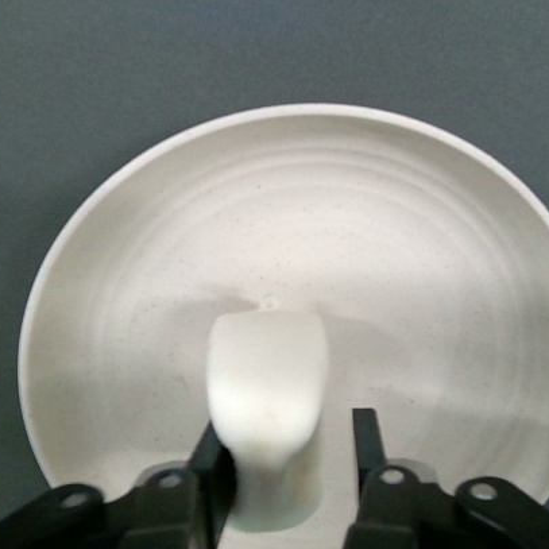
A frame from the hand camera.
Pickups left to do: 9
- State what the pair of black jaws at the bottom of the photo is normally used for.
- They are normally used for grasping and picking up objects.
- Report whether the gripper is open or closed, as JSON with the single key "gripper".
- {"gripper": "open"}
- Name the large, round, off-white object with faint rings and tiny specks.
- A plate
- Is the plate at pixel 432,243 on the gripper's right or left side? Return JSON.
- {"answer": "right"}
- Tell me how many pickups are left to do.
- There are 9 pickups left to do.
